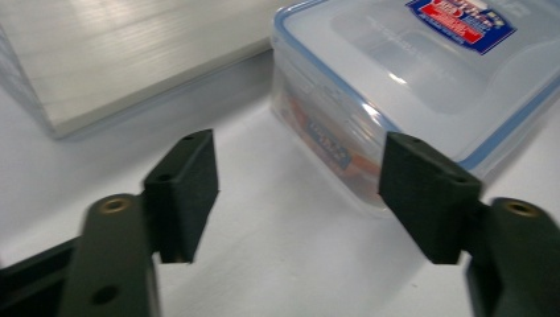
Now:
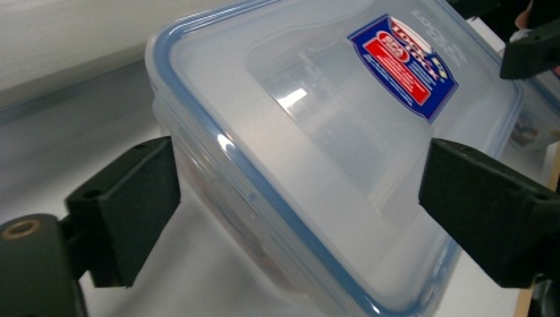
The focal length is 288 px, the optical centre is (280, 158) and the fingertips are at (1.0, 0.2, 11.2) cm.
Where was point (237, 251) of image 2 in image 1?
[324, 173]
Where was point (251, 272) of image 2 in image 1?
[335, 189]
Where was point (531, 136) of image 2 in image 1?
out of view
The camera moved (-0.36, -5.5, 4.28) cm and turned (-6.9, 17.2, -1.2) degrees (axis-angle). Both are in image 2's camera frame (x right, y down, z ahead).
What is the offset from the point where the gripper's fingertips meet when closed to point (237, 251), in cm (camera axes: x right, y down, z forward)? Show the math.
In image 1: (324, 173)
Lens distortion: small
With the camera's turn undone = (324, 173) rotated by (6.9, -17.2, 1.2) degrees = (237, 138)
Shift in y = 138 − 251 = -113 px
Pixels from centre = 138 − 158 = -20 px
Depth = (focal length × move down − pixels from centre × move ahead) / shift = (288 × (-5.5) − (-20) × 4.28) / (-113) = (-1584 − (-85.6)) / (-113) = -1498.4 / (-113) = 13.3 cm
Right of the camera = (x − centre x) × depth / focal length = (237 − 280) × 13.3 / 288 = -2.0 cm
Down from the camera = (y − centre y) × depth / focal length = (251 − 158) × 13.3 / 288 = 4.3 cm
Offset = (right, down, depth) − fingertips = (-2.0, 4.3, 13.3) − (1.0, 0.2, 11.2) = (-3.0, 4.1, 2.1) cm
Would the fingertips close on that exact spot? no
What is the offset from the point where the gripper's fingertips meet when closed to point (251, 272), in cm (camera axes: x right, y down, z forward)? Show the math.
In image 1: (335, 189)
Lens distortion: small
With the camera's turn undone = (335, 189) rotated by (6.9, -17.2, 1.2) degrees = (247, 154)
Shift in y = 154 − 272 = -118 px
Pixels from centre = 154 − 158 = -4 px
Depth = (focal length × move down − pixels from centre × move ahead) / shift = (288 × (-5.5) − (-4) × 4.28) / (-118) = (-1584 − (-17.12)) / (-118) = -1566.88 / (-118) = 13.3 cm
Right of the camera = (x − centre x) × depth / focal length = (251 − 280) × 13.3 / 288 = -1.3 cm
Down from the camera = (y − centre y) × depth / focal length = (272 − 158) × 13.3 / 288 = 5.3 cm
Offset = (right, down, depth) − fingertips = (-1.3, 5.3, 13.3) − (1.0, 0.2, 11.2) = (-2.3, 5.1, 2.1) cm
Would the fingertips close on that exact spot? no
